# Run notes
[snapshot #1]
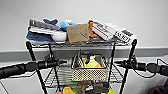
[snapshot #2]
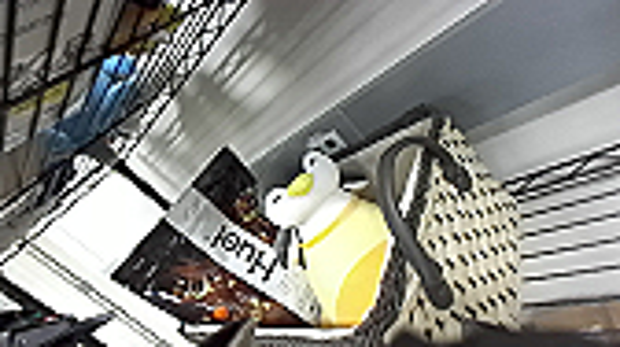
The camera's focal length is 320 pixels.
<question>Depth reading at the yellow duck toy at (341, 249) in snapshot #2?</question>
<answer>36.2 centimetres.</answer>
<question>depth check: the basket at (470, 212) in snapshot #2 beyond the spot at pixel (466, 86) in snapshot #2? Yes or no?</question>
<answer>No.</answer>
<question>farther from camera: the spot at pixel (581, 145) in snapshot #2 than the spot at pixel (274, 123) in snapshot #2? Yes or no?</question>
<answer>No.</answer>
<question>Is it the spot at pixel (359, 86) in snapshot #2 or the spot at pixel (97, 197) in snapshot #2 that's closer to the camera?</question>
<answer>The spot at pixel (359, 86) in snapshot #2.</answer>
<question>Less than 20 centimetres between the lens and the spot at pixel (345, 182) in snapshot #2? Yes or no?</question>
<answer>No.</answer>
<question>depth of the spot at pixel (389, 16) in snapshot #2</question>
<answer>41.1 centimetres.</answer>
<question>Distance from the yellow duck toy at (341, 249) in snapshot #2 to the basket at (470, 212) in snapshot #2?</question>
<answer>14.0 centimetres.</answer>
